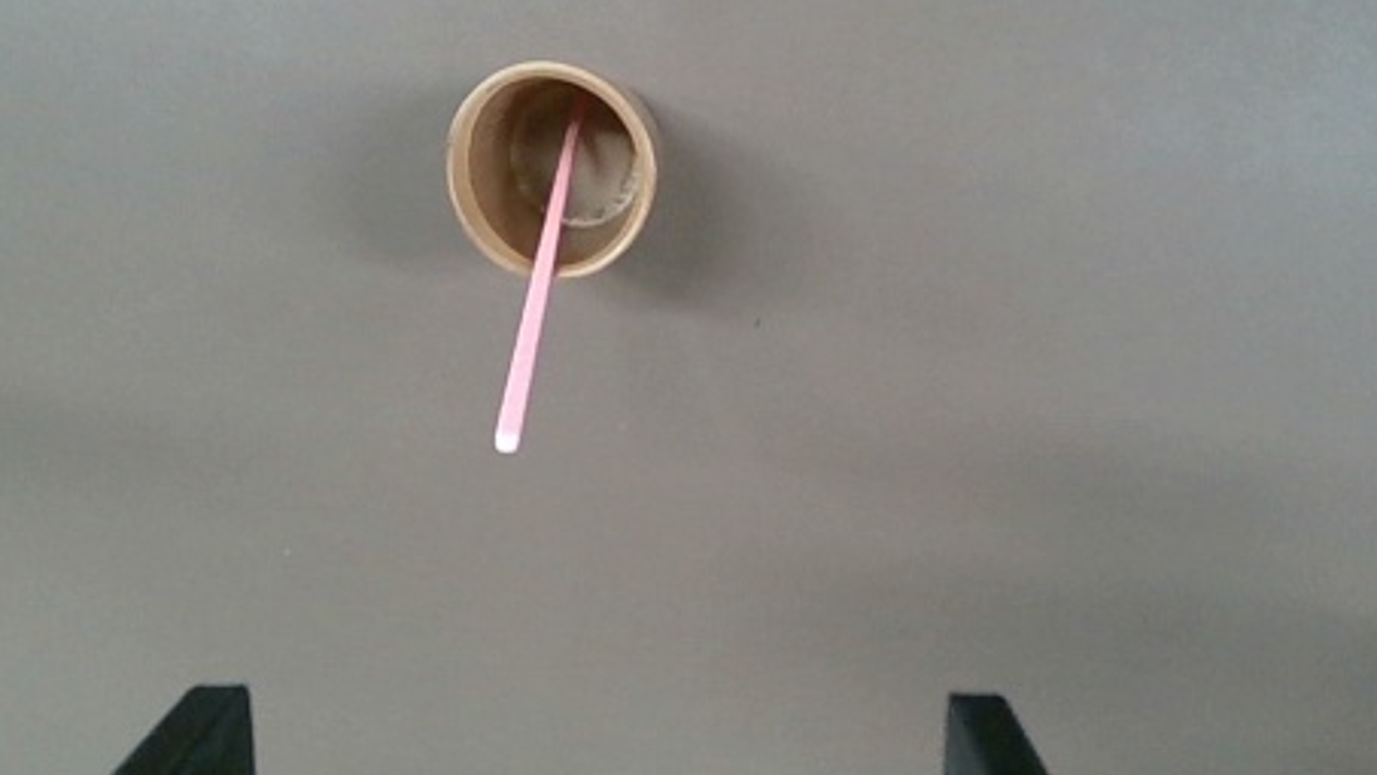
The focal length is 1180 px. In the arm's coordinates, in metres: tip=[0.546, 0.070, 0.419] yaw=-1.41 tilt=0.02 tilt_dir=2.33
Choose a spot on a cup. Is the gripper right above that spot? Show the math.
Cup: pixel (557, 171)
Spot straight below the gripper: (673, 304)
Gap right in the image ≈ -0.048 m
Gap up in the image ≈ 0.068 m
Image right, in the arm's axes = (cos(yaw), sin(yaw)) = (cos(-1.41), sin(-1.41)) = (0.160, -0.987)
Image up, in the arm's axes = (-sin(yaw), cos(yaw)) = (0.987, 0.160)
Move = gap right × image right + gap up × image up = -0.048 × (0.160, -0.987) + 0.068 × (0.987, 0.160) = (0.059, 0.058) m
Goal = tip + move = (0.546, 0.070) + (0.059, 0.058) = (0.605, 0.128) m
Distance to move = √(0.059² + 0.058²) = 0.083 m
Lined up (within 0.02 m)? 0.083 ≥ 0.02, so no
